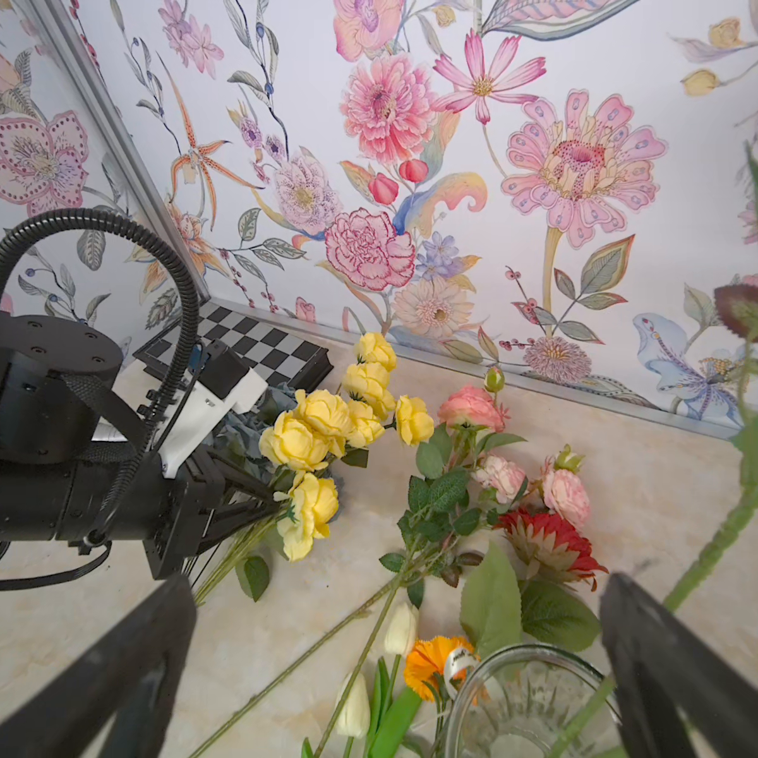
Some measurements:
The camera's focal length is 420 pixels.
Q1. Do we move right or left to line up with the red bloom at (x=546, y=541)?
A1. right

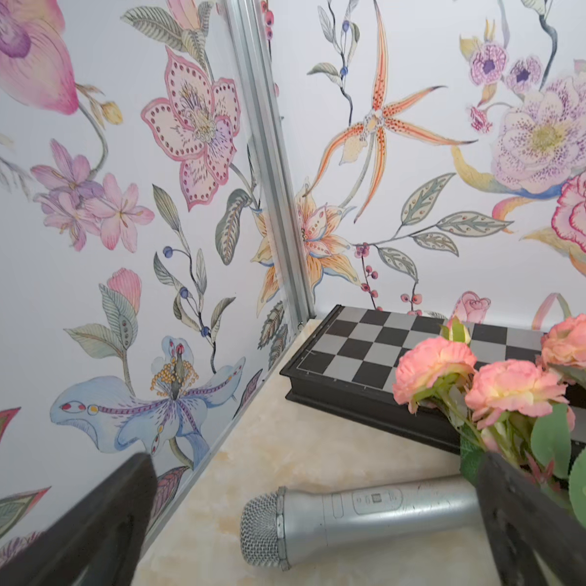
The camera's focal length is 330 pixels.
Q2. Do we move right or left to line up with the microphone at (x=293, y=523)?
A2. left

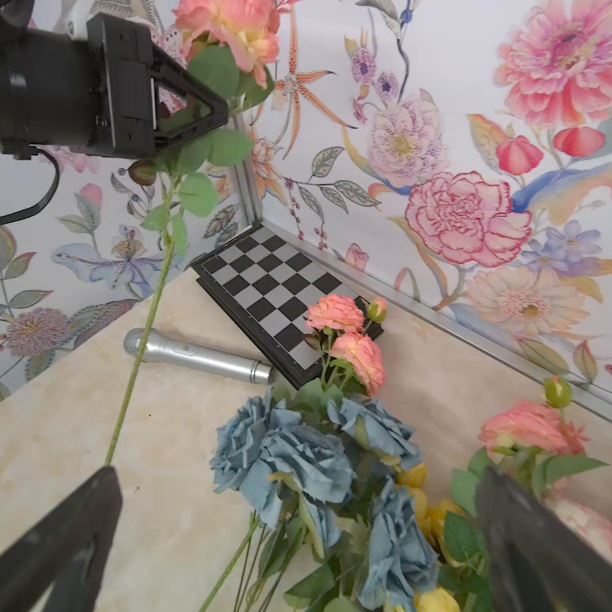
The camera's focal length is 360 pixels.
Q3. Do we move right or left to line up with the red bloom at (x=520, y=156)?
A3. right

